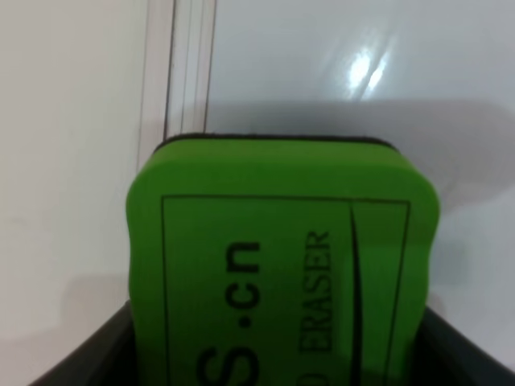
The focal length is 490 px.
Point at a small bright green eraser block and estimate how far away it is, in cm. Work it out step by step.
Position in the image: (281, 266)
Edge pixels: (130, 260), (428, 260)
Size in the image = 428 - 130 = 298 px
True size ~ 5.5 cm
Depth = focal length * true size / size in the image = 490 * 5.5 / 298 = 9.0 cm
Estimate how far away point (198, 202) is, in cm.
8.7
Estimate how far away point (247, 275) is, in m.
0.091
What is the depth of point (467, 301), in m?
0.149
